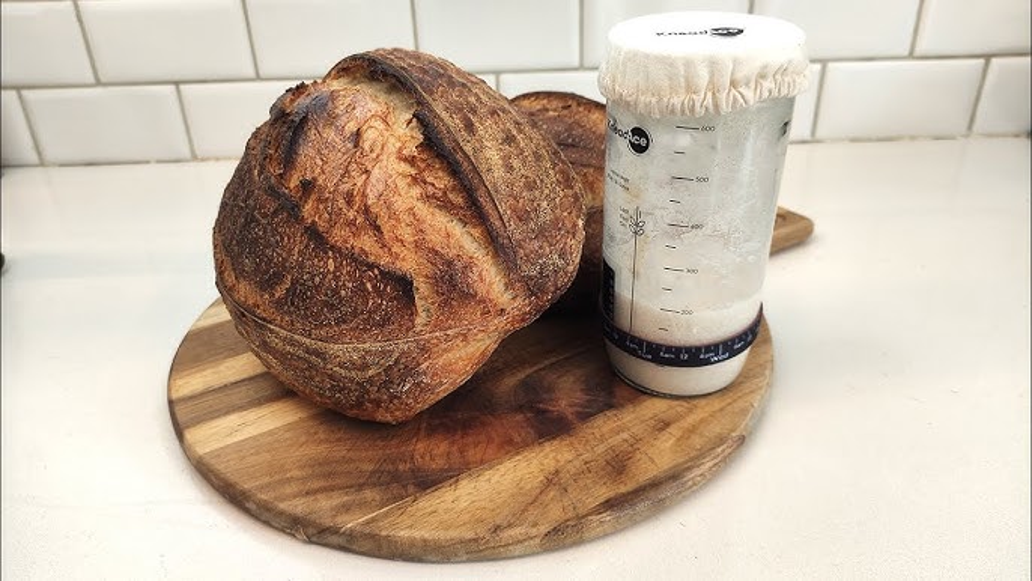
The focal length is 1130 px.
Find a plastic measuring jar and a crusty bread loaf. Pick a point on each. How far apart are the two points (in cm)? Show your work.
Plastic measuring jar: pixel (692, 190), depth: about 50.9 cm
Crusty bread loaf: pixel (391, 234), depth: about 49.3 cm
Gap across the image: about 13.5 cm
Depth gap = 50.9 - 49.3 = 1.6 cm
Straight-line distance = sqrt(gap across the image^2 + depth gap^2) = sqrt(13.5^2 + 1.6^2) = 13.6 cm
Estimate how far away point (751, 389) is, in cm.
56.6
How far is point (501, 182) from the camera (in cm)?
50.5
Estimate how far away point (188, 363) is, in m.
0.591
